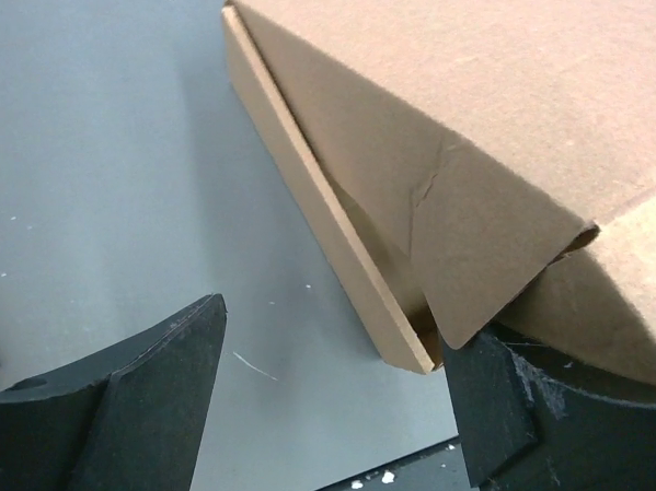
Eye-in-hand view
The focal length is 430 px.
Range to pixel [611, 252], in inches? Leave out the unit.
2.9
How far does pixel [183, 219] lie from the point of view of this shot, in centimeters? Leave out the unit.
22.8
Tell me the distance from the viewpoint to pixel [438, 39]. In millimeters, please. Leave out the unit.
123
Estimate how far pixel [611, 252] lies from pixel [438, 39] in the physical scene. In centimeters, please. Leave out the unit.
8.0
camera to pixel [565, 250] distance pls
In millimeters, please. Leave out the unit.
80
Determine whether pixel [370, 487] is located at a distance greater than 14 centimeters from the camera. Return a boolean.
true
